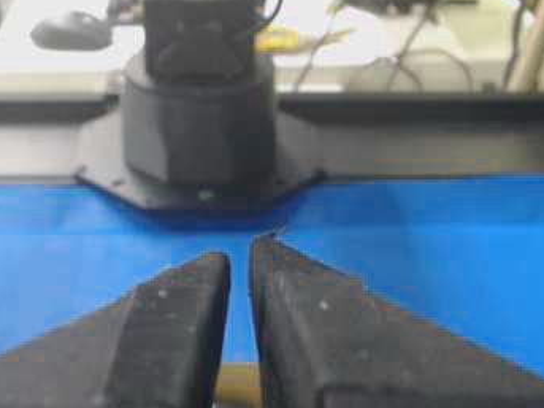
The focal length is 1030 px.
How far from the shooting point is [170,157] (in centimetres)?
77.5

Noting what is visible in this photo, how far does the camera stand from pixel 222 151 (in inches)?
30.41

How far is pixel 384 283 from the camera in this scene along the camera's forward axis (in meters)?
0.704

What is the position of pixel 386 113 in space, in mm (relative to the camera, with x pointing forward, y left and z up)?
(937, -102, 81)

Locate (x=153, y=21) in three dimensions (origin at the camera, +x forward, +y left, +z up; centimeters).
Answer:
(72.7, 8.4, 12.9)

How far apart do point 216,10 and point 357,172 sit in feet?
0.635

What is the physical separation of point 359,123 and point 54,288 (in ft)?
1.153

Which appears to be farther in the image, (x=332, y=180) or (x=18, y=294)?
(x=332, y=180)

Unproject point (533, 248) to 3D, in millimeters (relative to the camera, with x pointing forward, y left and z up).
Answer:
(756, -189, -32)

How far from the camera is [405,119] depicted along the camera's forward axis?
936 millimetres

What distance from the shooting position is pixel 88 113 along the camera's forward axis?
92.6 cm

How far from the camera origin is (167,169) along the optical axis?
0.780m

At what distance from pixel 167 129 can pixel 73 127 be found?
17.9cm

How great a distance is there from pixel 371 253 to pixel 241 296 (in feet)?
0.348

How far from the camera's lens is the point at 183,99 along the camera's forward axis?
0.748 m

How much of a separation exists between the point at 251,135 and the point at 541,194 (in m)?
0.237

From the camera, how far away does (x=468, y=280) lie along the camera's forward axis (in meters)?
0.715

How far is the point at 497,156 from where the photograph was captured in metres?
0.881

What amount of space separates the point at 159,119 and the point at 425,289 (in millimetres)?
232

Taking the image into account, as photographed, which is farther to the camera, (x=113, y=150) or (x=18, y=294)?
(x=113, y=150)
